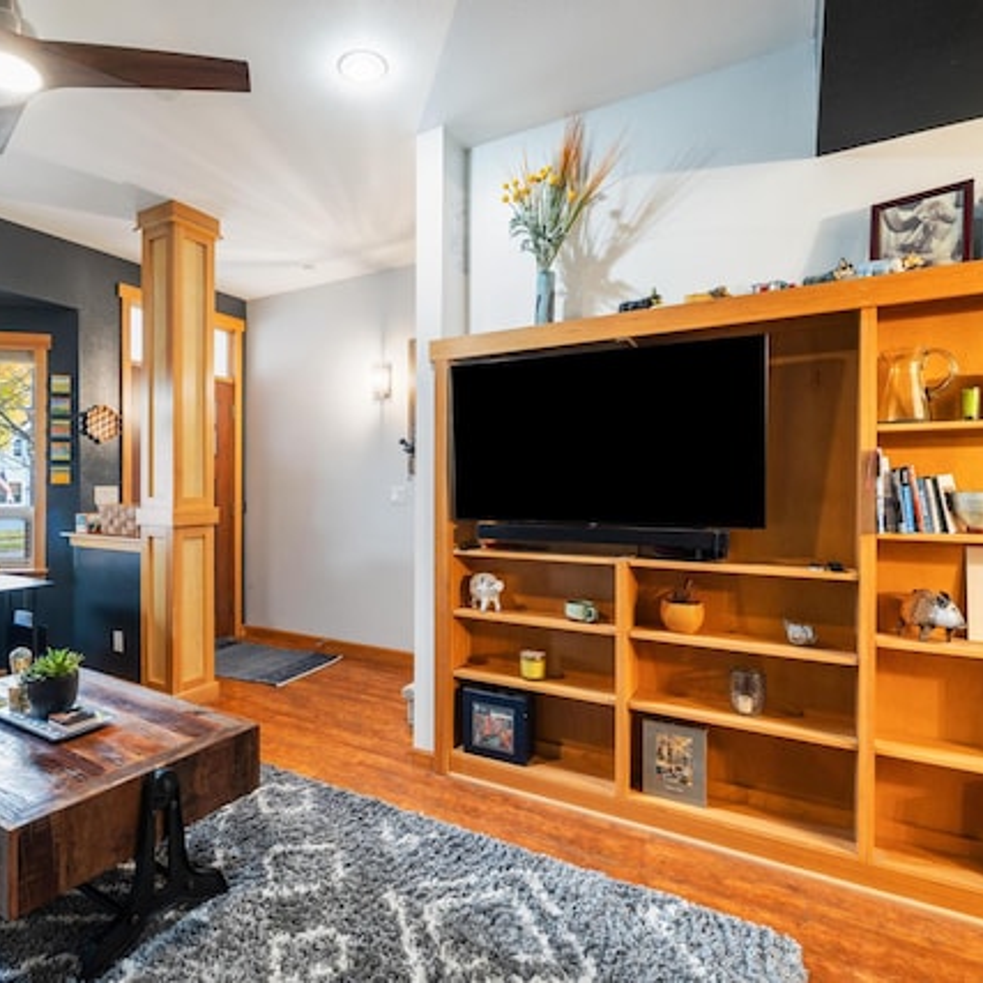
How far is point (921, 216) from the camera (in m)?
2.096
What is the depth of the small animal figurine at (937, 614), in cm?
202.2
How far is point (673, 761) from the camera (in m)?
2.430
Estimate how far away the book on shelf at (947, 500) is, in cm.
201.4
